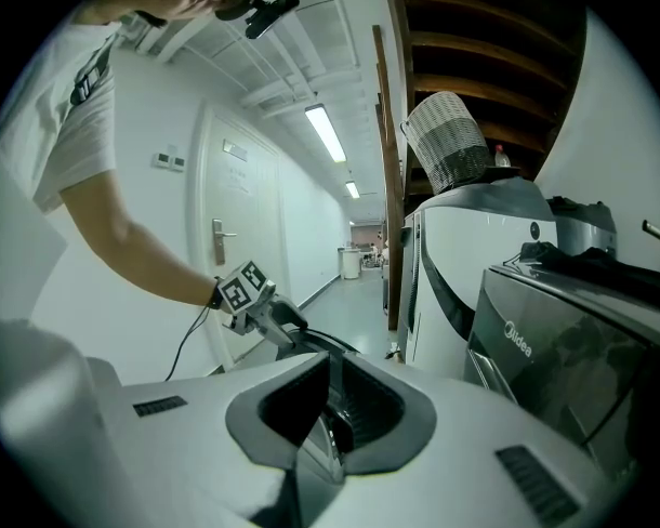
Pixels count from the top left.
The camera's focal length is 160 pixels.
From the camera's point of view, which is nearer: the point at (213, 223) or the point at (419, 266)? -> the point at (419, 266)
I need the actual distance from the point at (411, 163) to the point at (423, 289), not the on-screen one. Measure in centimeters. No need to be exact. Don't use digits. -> ninety-eight centimetres
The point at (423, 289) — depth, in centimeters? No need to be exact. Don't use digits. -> fifty-nine centimetres
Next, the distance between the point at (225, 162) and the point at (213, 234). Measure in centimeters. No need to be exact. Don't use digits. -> sixty centimetres
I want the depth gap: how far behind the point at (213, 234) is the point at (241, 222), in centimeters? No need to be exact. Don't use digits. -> twenty-six centimetres
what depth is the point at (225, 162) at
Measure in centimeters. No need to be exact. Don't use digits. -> one hundred eight centimetres
